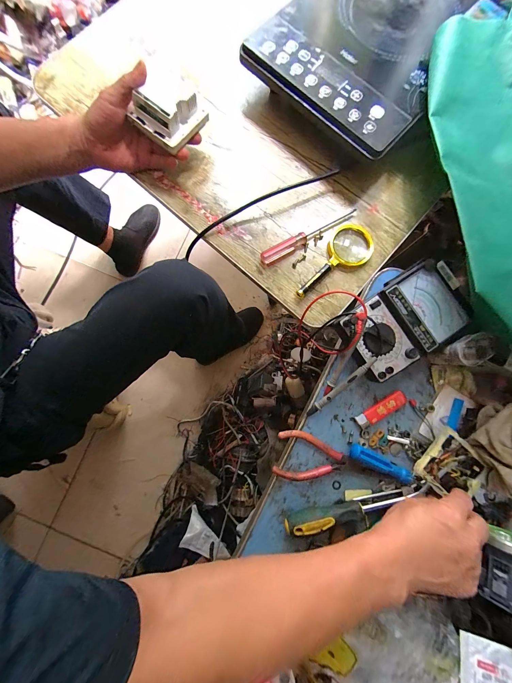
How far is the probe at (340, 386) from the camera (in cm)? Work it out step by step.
Edges: (306, 415), (376, 359)
Actual size parallel to the image plane ≈ 13.0 cm
Size in pixels = √((376 - 306)² + (415 - 359)²) = 90 px
Focal length ≈ 260 px
Distance from the camera = focal length · actual size / size in pixels = 260 · 13.0 / 90 = 37.6 cm
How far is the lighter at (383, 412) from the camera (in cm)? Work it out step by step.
Edges: (357, 424), (404, 395)
Actual size parallel to the image plane ≈ 8.4 cm
Size in pixels = √((404 - 357)² + (424 - 395)²) = 55 px
Distance from the camera = focal length · actual size / size in pixels = 260 · 8.4 / 55 = 39.7 cm
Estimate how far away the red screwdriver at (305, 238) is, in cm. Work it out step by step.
Edges: (260, 261), (355, 211)
Actual size parallel to the image plane ≈ 16.8 cm
Size in pixels = √((355 - 260)² + (261 - 211)²) = 107 px
Distance from the camera = focal length · actual size / size in pixels = 260 · 16.8 / 107 = 40.8 cm
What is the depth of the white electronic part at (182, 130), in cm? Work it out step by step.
Edges: (127, 115), (208, 115)
Actual size parallel to the image plane ≈ 11.5 cm
Size in pixels = 208 - 127 = 81 px
Distance from the camera = focal length · actual size / size in pixels = 260 · 11.5 / 81 = 36.9 cm
